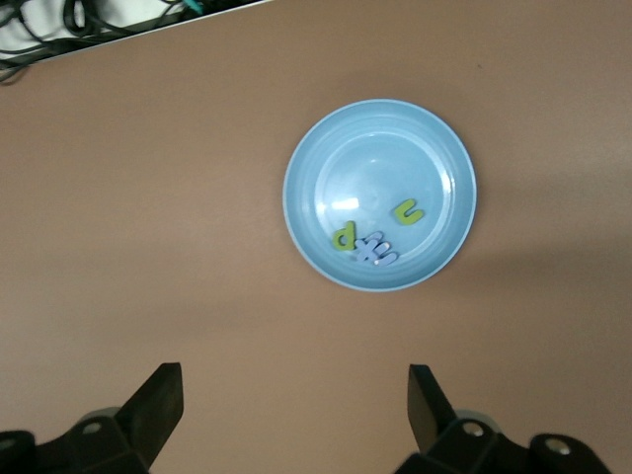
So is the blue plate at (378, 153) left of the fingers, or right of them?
right
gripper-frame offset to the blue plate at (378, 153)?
right 2.9 inches / up 5.3 inches / forward 10.4 inches
